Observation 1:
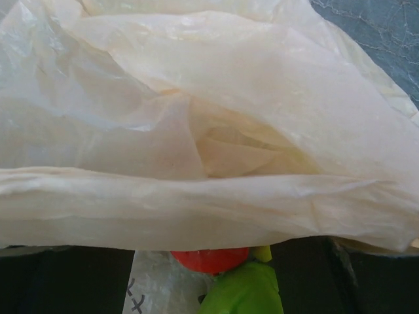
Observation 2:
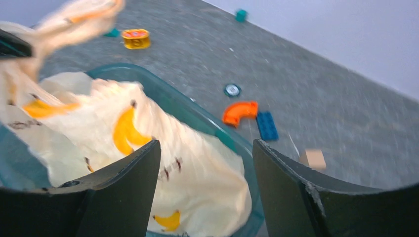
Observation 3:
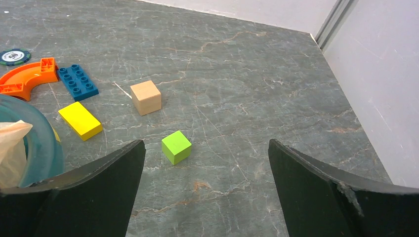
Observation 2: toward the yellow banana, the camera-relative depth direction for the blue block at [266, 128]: closer
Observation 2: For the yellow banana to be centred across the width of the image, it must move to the right.
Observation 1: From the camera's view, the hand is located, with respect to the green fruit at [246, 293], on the left.
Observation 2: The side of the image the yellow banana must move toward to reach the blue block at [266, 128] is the right.
